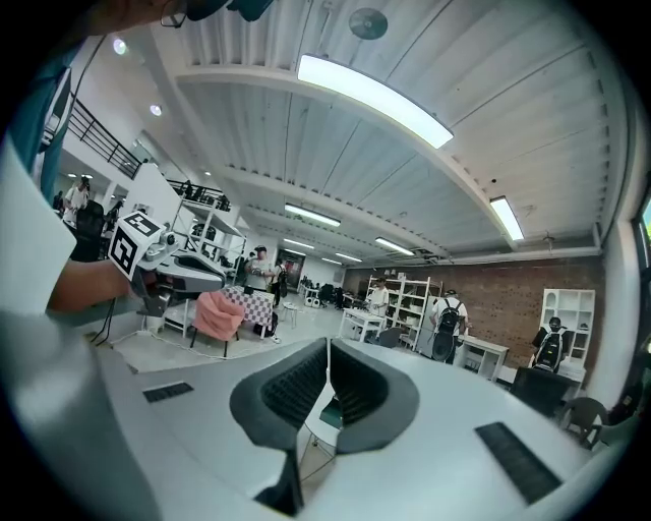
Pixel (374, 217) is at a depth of 5.11 meters.
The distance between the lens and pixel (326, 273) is 9.61 meters.
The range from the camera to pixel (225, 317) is 2.62 meters.
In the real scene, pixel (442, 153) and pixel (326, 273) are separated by 8.37 meters, point to point.
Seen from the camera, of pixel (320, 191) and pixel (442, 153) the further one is pixel (320, 191).
